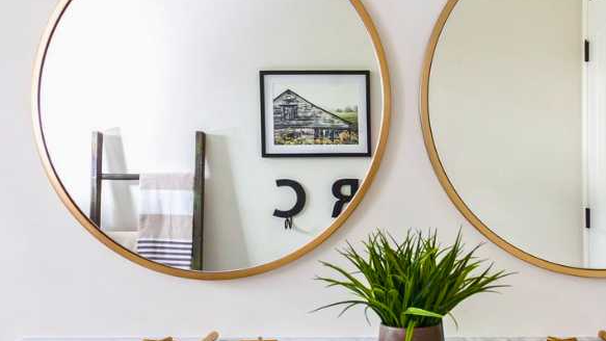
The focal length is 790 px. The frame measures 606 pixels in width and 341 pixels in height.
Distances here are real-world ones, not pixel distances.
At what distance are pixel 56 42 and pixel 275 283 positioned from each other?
27.7 inches

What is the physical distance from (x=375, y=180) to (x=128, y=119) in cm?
55

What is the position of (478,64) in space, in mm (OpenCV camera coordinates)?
(378, -227, 1657)

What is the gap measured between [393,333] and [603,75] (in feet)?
2.31

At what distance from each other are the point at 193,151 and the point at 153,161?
3.6 inches

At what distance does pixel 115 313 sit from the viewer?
1805 millimetres

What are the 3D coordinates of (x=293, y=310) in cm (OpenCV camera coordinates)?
(-2, 30, 175)

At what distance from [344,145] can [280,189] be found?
168mm

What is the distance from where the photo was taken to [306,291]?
5.71 feet

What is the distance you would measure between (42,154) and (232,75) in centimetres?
44

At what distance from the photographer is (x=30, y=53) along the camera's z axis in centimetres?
180

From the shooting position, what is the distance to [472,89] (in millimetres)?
1661

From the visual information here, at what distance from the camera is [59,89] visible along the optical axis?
1778 mm

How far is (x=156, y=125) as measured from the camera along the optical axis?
68.8 inches

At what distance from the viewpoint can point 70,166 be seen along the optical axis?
1.78 meters

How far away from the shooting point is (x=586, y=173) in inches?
64.2

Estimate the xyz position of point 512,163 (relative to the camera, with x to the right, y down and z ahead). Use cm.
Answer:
(45, -1, 166)

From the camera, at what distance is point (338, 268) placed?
169 centimetres
